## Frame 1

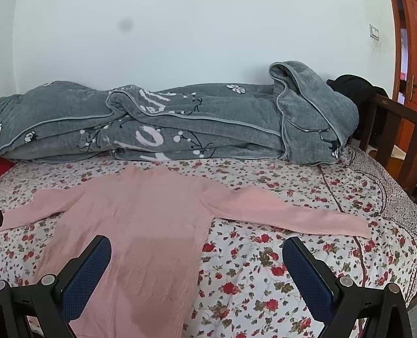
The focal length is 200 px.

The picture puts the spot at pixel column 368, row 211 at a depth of 40 centimeters.
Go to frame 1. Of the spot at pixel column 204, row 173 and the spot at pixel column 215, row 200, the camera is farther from the spot at pixel column 204, row 173.
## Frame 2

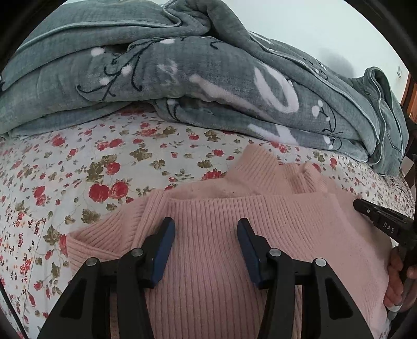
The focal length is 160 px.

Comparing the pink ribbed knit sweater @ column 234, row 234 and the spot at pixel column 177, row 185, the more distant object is the spot at pixel column 177, row 185.
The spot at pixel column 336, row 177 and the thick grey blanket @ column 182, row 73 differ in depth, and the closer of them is the thick grey blanket @ column 182, row 73.
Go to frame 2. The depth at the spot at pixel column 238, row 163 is 17 centimeters.
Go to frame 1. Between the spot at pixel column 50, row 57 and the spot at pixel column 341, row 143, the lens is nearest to the spot at pixel column 341, row 143.
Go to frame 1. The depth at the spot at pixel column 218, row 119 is 64 centimeters.
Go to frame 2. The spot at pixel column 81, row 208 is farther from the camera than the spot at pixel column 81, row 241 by 3 centimeters.
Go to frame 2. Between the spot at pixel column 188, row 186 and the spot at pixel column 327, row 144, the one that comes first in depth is the spot at pixel column 188, row 186.
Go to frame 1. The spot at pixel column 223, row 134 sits 64 centimeters from the camera.
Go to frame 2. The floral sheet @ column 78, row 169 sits 14 centimeters from the camera.
